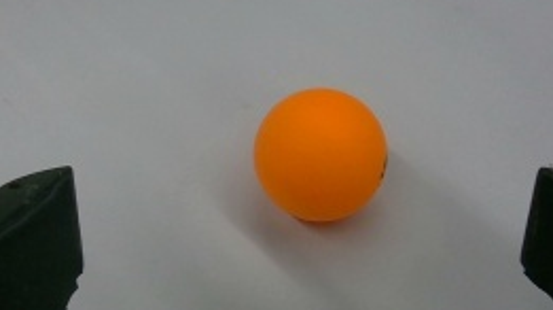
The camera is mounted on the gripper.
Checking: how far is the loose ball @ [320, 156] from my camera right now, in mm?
Measured from the camera, the loose ball @ [320, 156] is 123 mm away.
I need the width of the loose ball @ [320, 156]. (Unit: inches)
To fit around the loose ball @ [320, 156], the fingers should spread 1.5 in.
